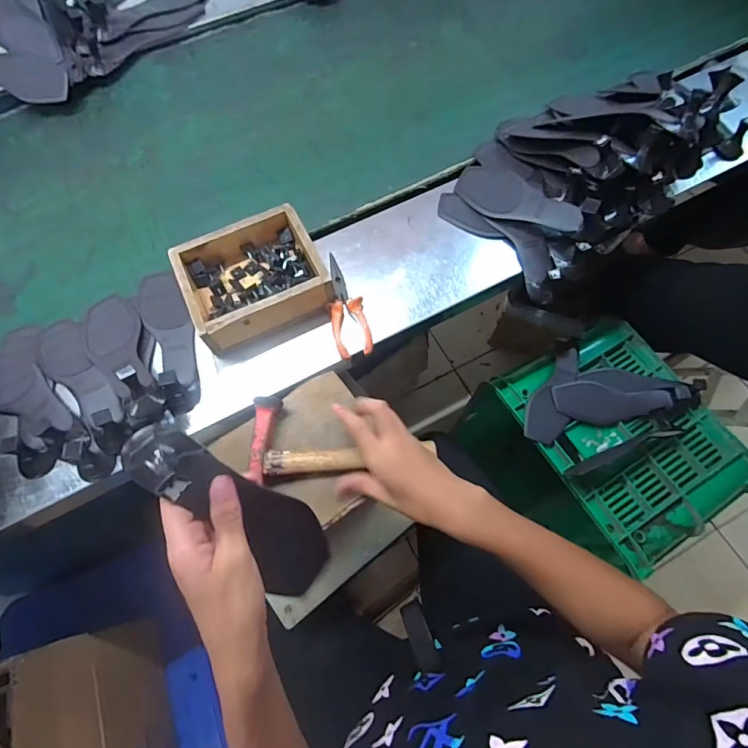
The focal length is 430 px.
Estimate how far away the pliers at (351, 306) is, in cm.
59.1
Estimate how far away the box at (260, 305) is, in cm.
58.8
